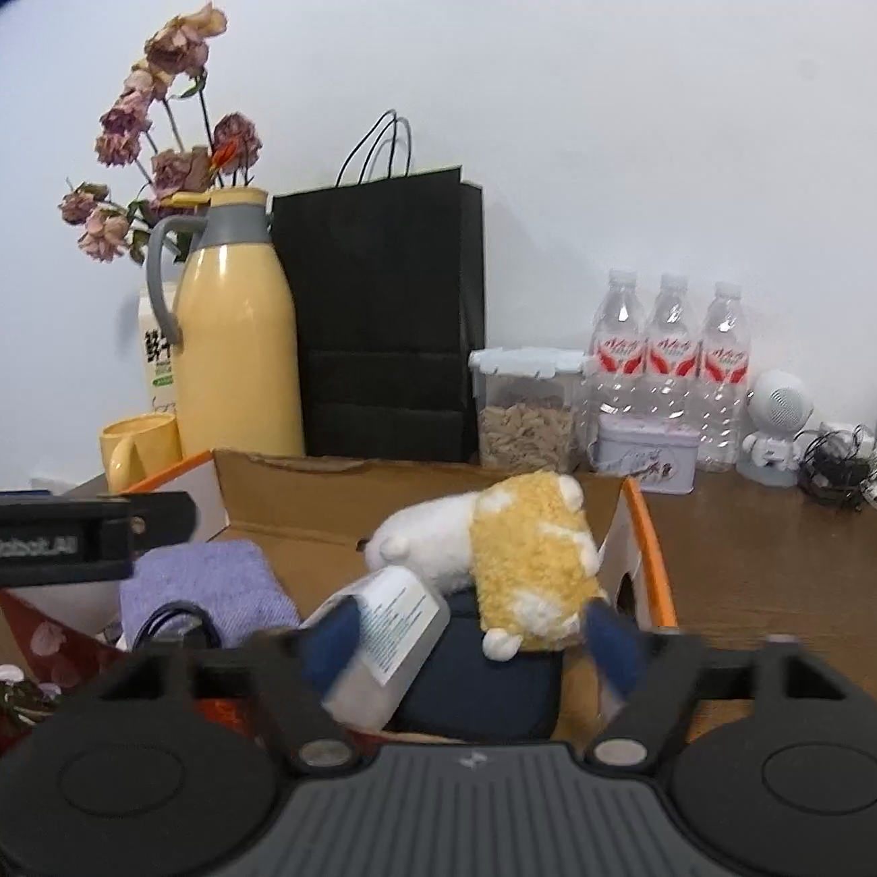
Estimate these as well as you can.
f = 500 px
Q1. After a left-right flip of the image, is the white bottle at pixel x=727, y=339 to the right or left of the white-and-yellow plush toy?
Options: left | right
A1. left

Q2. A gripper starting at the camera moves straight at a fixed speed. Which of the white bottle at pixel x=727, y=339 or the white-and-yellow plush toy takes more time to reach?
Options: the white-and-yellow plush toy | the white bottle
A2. the white bottle

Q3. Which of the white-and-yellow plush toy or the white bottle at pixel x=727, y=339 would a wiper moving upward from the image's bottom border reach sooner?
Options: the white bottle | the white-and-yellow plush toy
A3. the white-and-yellow plush toy

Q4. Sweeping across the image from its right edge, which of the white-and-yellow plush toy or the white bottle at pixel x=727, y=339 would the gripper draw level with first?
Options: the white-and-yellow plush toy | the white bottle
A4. the white bottle

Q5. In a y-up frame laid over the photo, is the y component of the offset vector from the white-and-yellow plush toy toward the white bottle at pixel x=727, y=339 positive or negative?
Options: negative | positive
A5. positive

